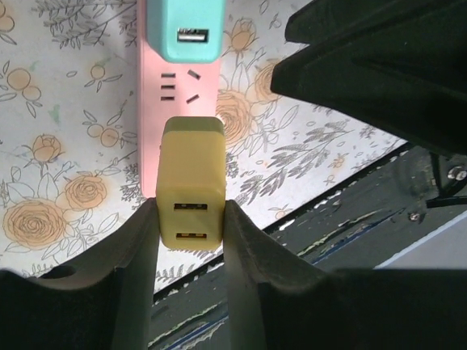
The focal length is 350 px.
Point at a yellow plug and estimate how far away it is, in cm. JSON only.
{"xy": [191, 168], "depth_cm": 12.9}
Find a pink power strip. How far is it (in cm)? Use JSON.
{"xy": [177, 86], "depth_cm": 19.1}
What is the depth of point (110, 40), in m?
0.197
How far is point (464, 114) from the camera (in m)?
0.124
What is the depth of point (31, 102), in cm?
20.0
